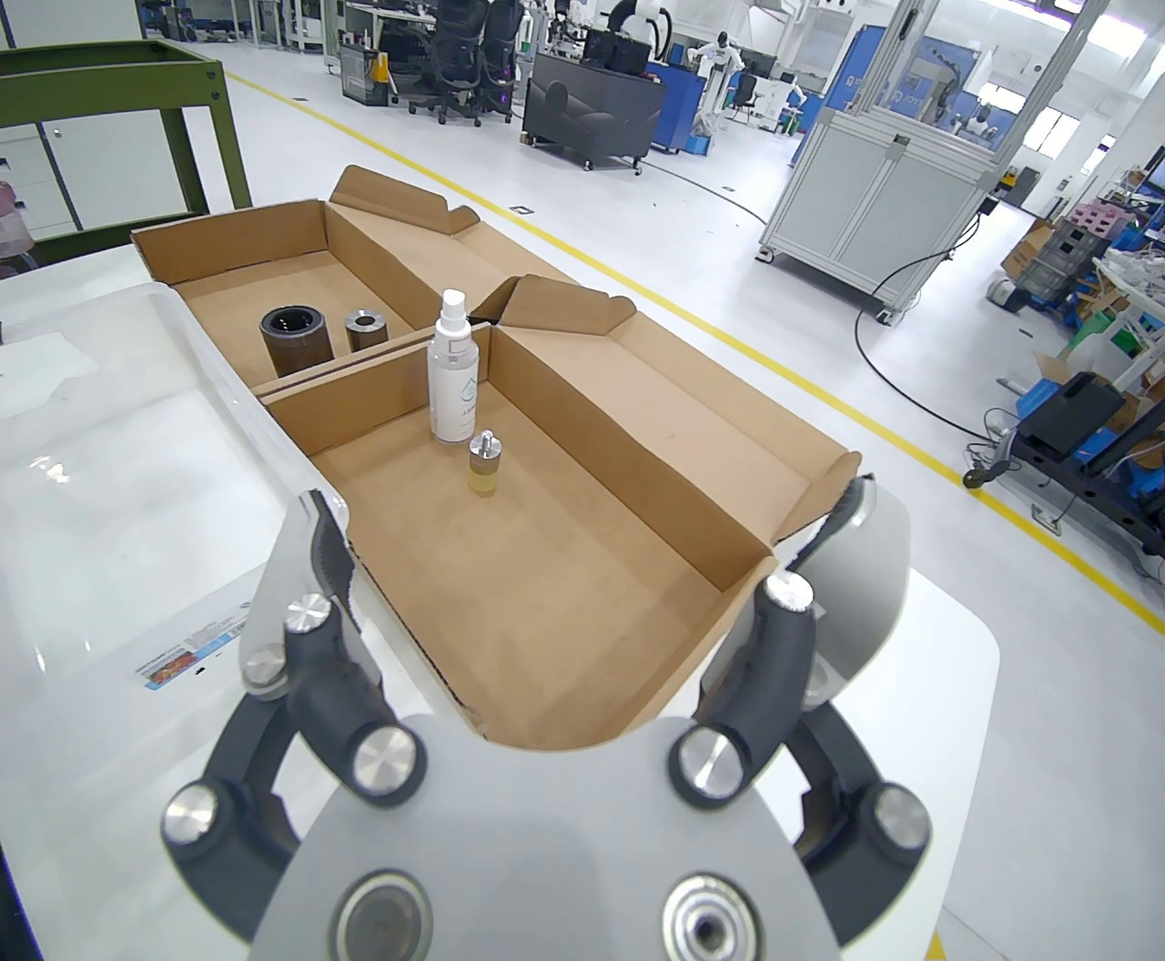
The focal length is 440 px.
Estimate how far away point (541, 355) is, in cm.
40.8
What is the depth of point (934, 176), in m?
2.007
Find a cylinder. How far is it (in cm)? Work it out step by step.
Location: (297, 341)
Endpoints: (267, 347), (325, 326)
Size in pixels = √((325 − 267)² + (347 − 326)²) = 62 px
Actual size ≈ 4.9 cm
Depth = focal length × actual size / size in pixels = 440 × 4.9 / 62 = 34.8 cm
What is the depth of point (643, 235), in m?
2.634
